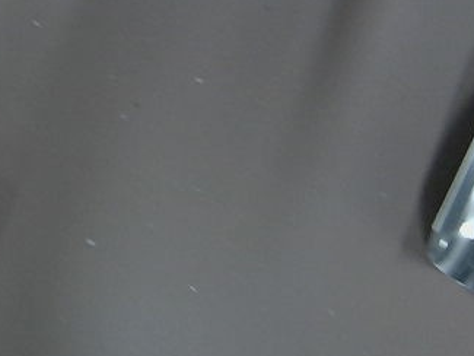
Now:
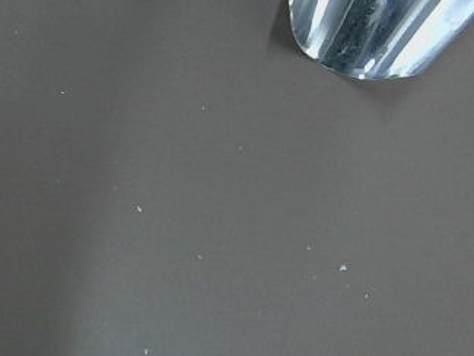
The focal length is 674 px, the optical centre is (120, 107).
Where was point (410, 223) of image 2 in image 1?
out of view
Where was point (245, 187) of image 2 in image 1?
out of view
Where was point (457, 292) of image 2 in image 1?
out of view
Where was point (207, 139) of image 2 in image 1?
[336, 345]
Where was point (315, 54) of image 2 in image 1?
[451, 271]
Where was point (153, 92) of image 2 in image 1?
[285, 294]
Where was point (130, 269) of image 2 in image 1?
out of view
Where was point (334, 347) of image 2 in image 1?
out of view
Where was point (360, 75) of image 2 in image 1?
out of view
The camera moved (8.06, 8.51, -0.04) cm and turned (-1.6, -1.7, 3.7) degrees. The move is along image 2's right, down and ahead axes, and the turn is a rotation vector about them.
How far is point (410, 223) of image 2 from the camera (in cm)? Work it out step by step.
In image 1: out of view, so can't triangulate
Depth ≈ 33.0 cm
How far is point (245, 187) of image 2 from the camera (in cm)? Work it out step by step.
In image 1: out of view, so can't triangulate
Depth ≈ 33.2 cm
